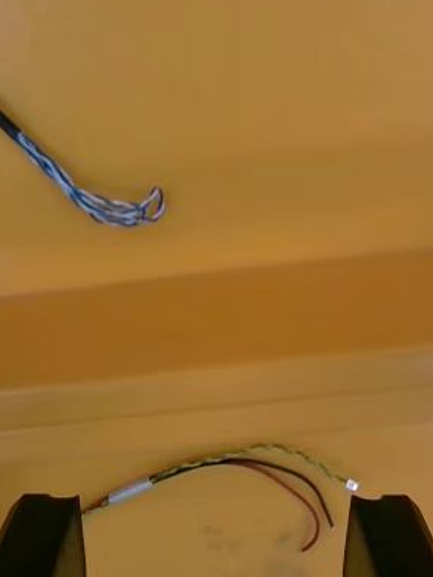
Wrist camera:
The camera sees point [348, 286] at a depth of 232mm.
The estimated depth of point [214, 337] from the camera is 212mm.
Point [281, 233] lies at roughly 243mm from the camera.
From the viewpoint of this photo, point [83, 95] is 217mm away.
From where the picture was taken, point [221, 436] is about 207mm away.
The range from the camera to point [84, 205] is 229mm.
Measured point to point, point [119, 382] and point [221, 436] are 39mm apart.
